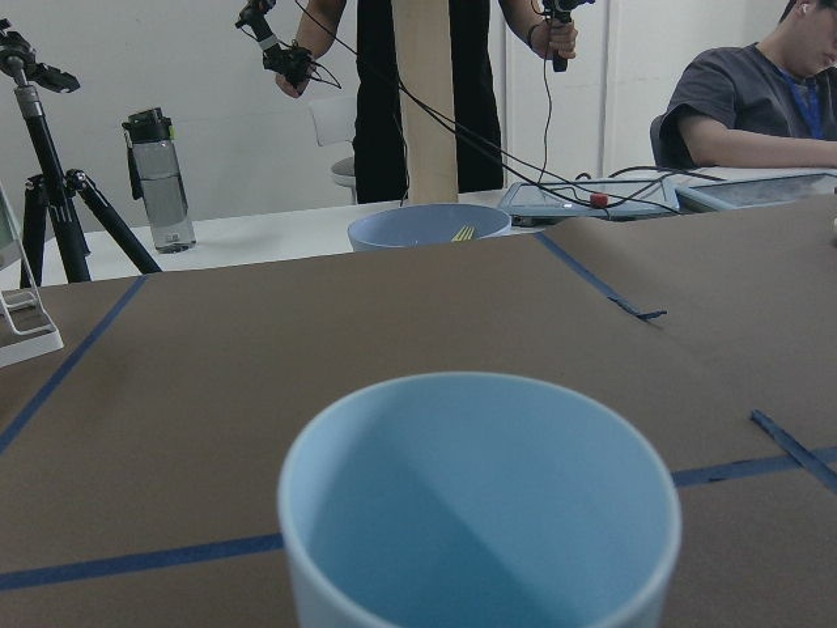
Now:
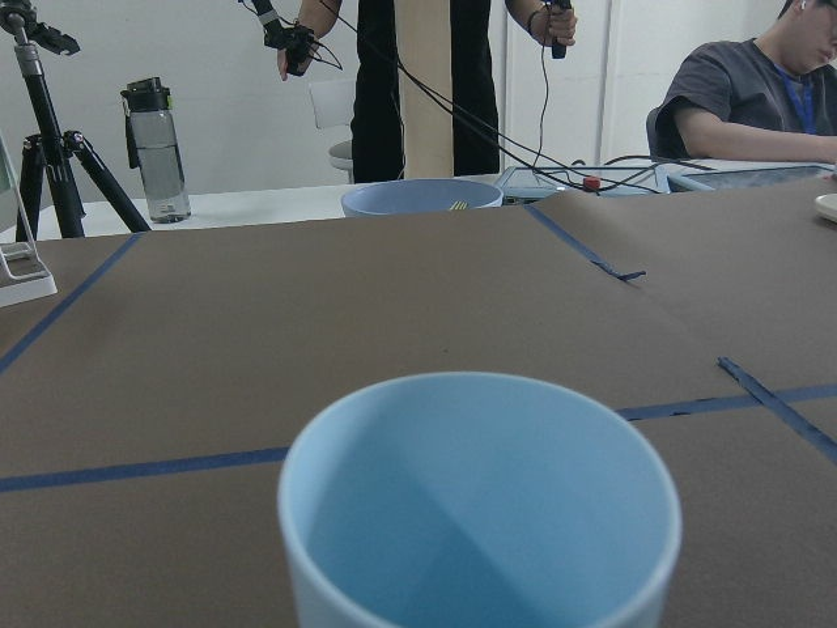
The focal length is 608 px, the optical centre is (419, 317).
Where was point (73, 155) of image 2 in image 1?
[76, 193]
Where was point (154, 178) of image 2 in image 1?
[158, 208]
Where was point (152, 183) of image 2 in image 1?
[155, 213]
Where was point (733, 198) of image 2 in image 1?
[747, 219]
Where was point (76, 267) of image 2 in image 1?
[82, 317]
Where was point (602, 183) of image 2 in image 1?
[609, 200]
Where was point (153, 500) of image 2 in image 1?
[169, 597]
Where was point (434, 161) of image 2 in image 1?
[438, 180]
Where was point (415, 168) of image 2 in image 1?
[419, 187]
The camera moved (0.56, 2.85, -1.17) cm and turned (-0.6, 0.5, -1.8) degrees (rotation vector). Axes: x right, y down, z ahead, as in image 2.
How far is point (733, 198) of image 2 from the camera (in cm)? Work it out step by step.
Match in image 1: (747, 219)
Lens distortion: small
Corrected for the turn = (747, 219) rotated by (0.6, -0.5, 1.8) degrees = (744, 223)
Parallax in y = 223 - 198 = 25 px
Pixels from centre = 223 - 317 = -94 px
Depth = (focal length * move down - pixels from centre * move ahead) / parallax = (608 * 2.85 - (-94) * (-1.17)) / 25 = (1732.8 - 109.98) / 25 = 1622.82 / 25 = 64.9 cm
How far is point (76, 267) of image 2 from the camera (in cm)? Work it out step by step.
Match in image 1: (82, 317)
Lens distortion: small
Corrected for the turn = (82, 317) rotated by (0.6, -0.5, 1.8) degrees = (75, 300)
Parallax in y = 300 - 267 = 33 px
Pixels from centre = 300 - 317 = -17 px
Depth = (focal length * move down - pixels from centre * move ahead) / parallax = (608 * 2.85 - (-17) * (-1.17)) / 33 = (1732.8 - 19.89) / 33 = 1712.91 / 33 = 51.9 cm
